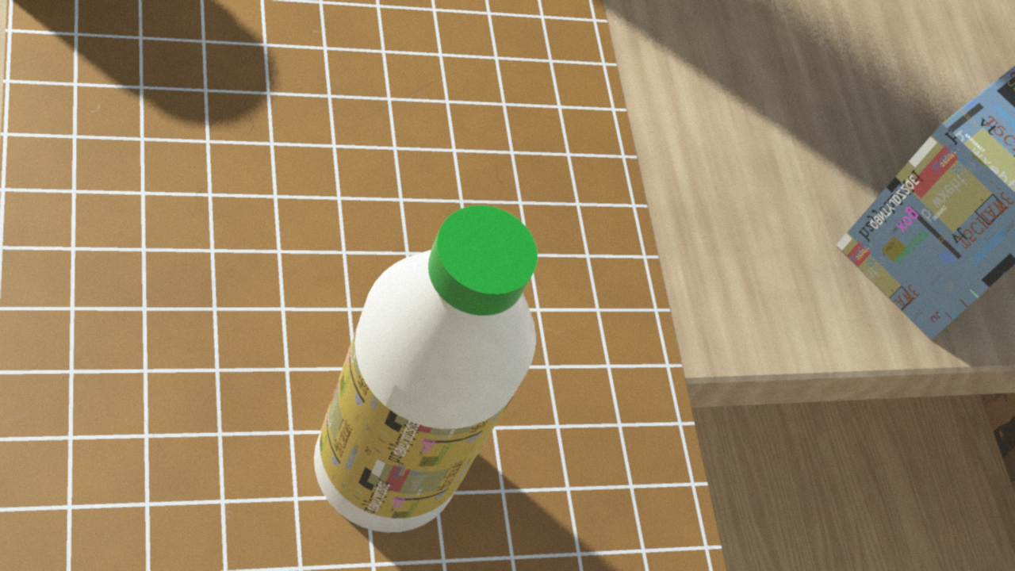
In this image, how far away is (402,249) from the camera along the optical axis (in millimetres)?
586

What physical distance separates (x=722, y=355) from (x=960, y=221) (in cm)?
11.4

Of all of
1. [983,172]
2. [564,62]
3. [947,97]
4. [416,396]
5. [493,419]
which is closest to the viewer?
[416,396]

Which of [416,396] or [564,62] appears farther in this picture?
[564,62]

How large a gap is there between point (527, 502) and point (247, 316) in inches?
5.22

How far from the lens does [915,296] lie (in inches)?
24.72

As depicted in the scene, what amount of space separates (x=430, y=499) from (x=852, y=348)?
22.4 centimetres

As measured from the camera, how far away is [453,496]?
0.536m

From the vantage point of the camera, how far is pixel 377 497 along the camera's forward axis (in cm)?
49.5

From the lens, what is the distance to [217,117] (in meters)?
0.595

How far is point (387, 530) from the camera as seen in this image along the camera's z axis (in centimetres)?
52.0

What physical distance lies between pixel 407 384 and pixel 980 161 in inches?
10.75

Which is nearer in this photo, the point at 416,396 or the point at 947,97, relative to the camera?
the point at 416,396

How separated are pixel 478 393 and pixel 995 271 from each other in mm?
269

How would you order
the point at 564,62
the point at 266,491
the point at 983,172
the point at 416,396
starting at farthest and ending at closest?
the point at 564,62, the point at 983,172, the point at 266,491, the point at 416,396

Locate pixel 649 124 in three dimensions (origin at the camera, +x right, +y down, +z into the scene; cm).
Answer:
(6.7, -7.6, 65.6)

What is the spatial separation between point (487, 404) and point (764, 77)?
1.056 ft

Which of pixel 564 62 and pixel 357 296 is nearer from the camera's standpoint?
pixel 357 296

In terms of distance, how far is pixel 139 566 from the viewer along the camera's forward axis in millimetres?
492

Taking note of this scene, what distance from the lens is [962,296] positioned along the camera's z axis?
60.8cm

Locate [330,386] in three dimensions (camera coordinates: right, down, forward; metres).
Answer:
(-0.069, 0.040, 0.546)

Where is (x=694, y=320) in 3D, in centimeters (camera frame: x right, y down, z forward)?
(8.1, 1.5, 60.7)

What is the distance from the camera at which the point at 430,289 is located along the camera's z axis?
1.354 ft
